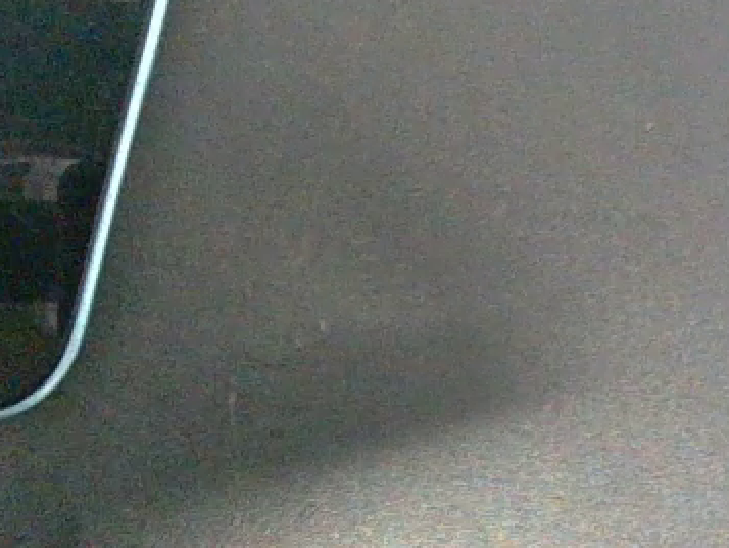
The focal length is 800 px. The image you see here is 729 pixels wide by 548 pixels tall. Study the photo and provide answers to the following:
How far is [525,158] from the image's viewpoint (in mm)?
118

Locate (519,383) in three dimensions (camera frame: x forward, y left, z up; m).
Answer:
(0.117, -0.023, -0.016)

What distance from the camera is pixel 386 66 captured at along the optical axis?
11.1cm

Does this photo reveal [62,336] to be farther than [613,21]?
No

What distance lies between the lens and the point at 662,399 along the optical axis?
0.411 ft

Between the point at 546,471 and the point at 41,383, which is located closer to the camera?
the point at 41,383

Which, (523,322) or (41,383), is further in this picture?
(523,322)

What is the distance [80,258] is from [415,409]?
4.7 cm

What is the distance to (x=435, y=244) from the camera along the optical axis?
11.3cm

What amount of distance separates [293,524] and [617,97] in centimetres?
7.9

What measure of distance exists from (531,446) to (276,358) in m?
0.041

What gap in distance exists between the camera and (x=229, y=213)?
0.105 m

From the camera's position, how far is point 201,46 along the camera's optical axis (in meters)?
0.104

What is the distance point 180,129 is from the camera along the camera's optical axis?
10.3 centimetres

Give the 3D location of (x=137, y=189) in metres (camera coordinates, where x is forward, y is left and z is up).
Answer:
(0.102, 0.027, 0.010)

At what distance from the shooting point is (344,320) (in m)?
0.109

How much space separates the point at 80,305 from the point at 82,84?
26 mm

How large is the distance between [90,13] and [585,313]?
78mm

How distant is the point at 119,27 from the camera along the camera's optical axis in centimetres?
9.9

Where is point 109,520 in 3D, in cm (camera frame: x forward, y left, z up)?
(10.0, 3.1, -3.0)
